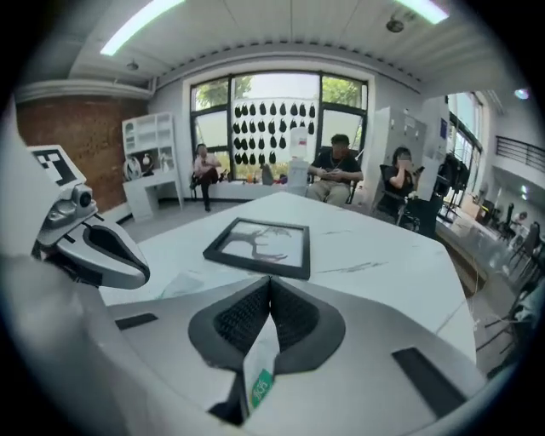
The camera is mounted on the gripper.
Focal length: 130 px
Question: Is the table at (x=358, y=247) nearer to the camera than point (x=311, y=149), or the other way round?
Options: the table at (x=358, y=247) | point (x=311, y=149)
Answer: the table at (x=358, y=247)

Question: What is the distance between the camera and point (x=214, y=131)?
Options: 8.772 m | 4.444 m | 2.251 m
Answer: 2.251 m

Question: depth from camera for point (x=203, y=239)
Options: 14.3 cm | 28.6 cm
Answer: 28.6 cm

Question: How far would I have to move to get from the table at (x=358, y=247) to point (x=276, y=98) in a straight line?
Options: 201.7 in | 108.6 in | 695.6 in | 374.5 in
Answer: 108.6 in

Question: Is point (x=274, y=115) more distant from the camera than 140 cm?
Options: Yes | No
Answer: Yes

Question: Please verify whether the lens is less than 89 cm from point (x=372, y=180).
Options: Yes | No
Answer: No

